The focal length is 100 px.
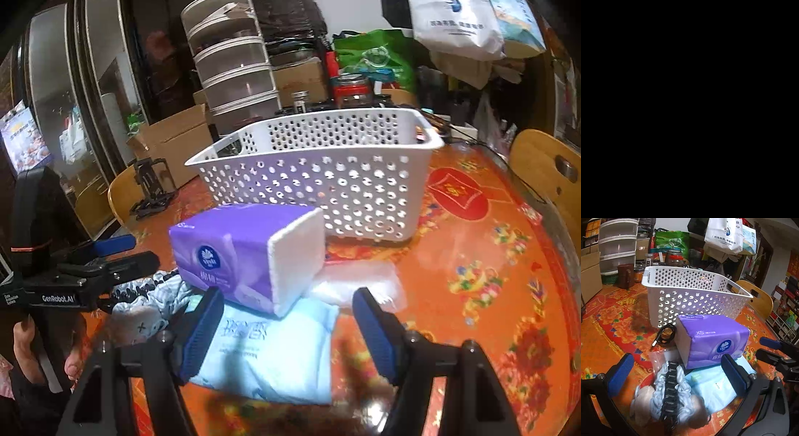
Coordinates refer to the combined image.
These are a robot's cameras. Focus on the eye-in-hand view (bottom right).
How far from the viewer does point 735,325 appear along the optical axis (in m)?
0.195

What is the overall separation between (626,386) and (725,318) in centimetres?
25.0

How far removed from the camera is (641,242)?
62.5 centimetres

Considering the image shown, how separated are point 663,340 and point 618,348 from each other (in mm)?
116

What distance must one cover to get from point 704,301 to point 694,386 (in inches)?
7.00

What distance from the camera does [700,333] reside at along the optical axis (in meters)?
0.152

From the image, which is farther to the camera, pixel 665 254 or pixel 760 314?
pixel 665 254

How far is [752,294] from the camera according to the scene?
79.4 cm

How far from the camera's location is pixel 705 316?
221 millimetres

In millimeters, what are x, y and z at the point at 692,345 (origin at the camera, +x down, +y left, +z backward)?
(26, -4, -145)

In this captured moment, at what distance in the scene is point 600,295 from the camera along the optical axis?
0.338 meters

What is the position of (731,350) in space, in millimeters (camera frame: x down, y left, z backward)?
(43, -78, -180)

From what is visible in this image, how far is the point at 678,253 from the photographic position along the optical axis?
1.740 ft

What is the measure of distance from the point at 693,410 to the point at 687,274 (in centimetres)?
42.6

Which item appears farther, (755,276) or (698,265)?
(755,276)

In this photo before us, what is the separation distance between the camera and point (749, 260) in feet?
6.175

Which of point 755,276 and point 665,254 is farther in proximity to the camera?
point 755,276
